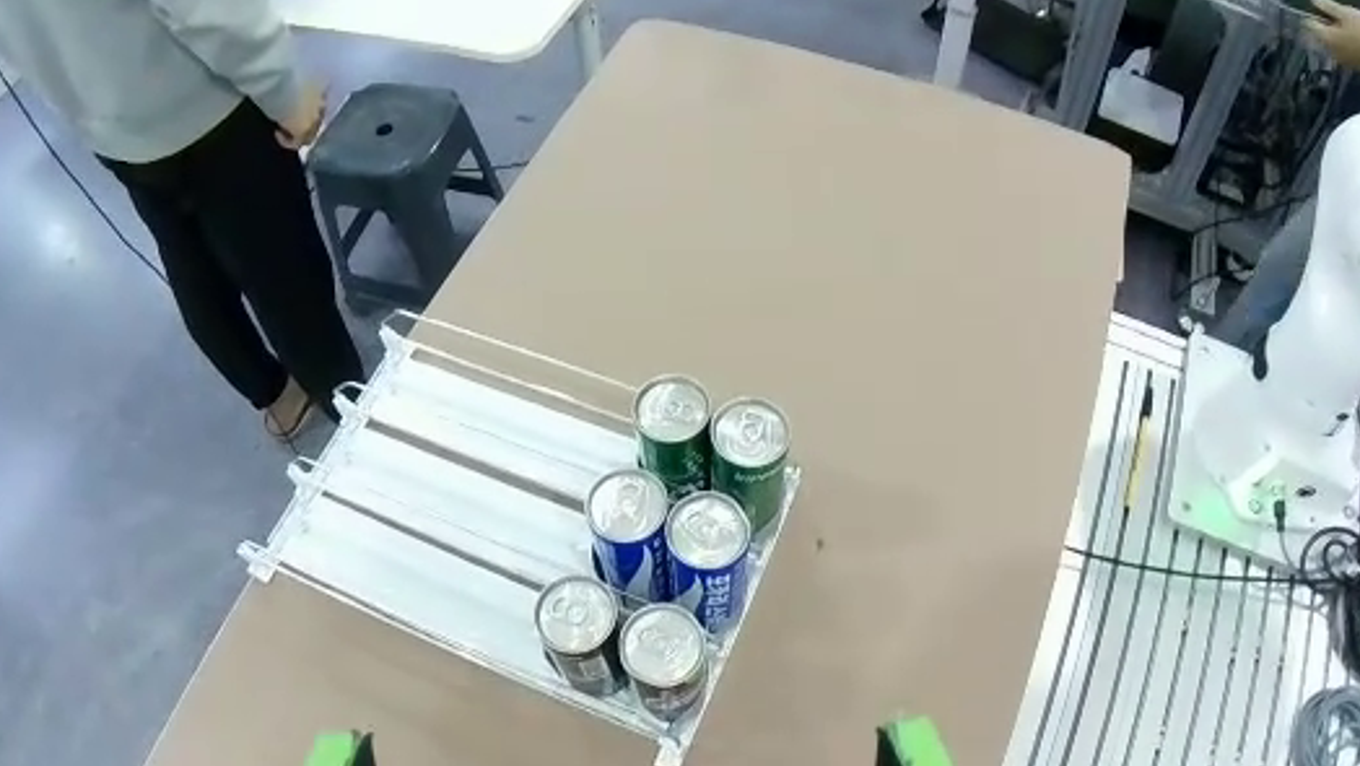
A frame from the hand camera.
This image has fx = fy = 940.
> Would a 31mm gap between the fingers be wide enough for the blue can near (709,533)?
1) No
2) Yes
1
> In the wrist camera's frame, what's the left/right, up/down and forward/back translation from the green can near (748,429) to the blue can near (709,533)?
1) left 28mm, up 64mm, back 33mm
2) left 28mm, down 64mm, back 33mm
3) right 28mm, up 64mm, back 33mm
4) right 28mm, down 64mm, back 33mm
2
